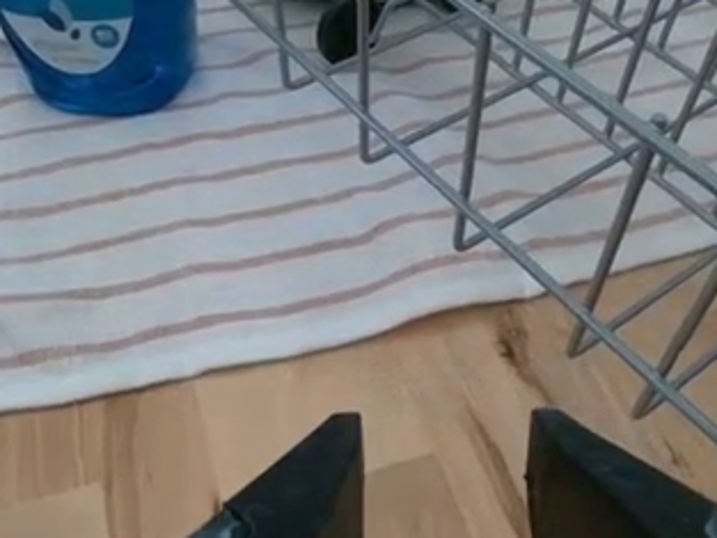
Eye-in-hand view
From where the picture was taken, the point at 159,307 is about 13.6 in away.
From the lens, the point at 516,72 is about 17.7 in away.
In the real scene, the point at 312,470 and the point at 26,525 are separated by 9.7 in, point to point.
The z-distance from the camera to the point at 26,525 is 11.1 in.
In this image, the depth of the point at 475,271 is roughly 14.0 in.
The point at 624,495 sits 2.9 in from the camera.
